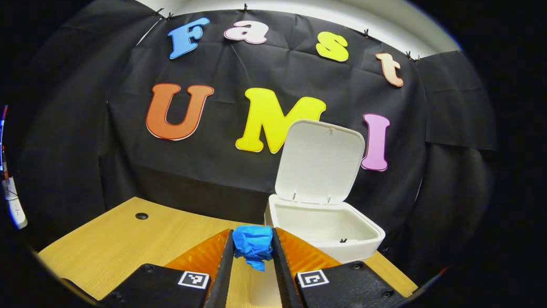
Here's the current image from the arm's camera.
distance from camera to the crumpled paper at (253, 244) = 11.1 cm.
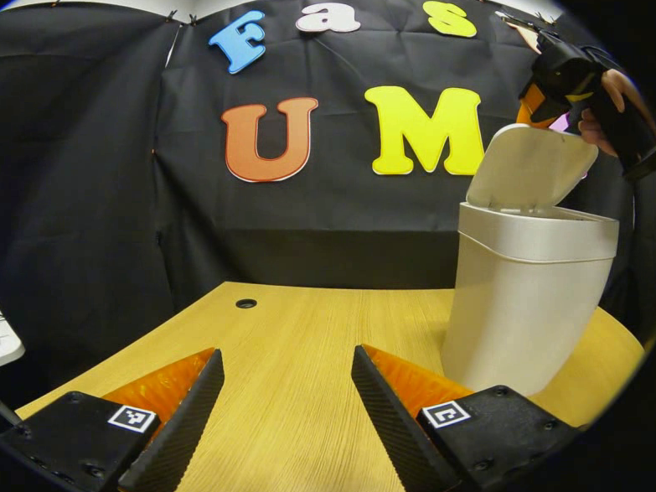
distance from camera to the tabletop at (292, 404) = 28.5 cm.
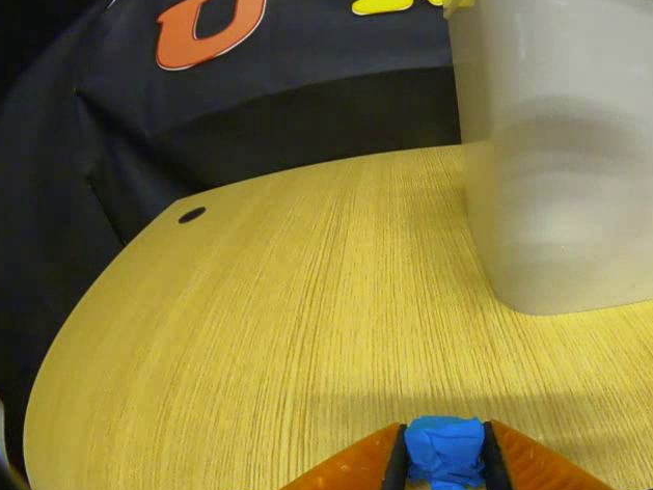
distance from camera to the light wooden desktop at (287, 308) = 27.2 cm.
